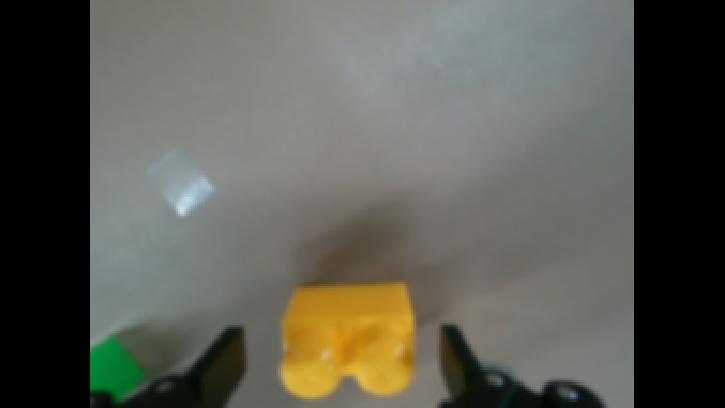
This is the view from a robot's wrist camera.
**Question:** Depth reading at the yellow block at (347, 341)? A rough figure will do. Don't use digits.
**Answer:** One hundred fifty-five millimetres

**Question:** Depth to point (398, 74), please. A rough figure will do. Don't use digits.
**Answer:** One hundred sixty-nine millimetres

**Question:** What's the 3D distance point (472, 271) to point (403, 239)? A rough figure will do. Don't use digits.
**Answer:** Forty-six millimetres

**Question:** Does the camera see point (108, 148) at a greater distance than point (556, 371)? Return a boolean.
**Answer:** False

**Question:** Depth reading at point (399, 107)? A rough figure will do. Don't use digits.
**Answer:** One hundred seventy-two millimetres

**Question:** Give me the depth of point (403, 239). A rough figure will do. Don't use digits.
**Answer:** One hundred eighty-five millimetres

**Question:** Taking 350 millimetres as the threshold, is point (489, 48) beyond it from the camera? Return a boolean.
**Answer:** False

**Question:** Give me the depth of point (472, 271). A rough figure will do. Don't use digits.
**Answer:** One hundred ninety millimetres

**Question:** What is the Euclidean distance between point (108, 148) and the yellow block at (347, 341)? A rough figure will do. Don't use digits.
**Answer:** One hundred fifty-seven millimetres

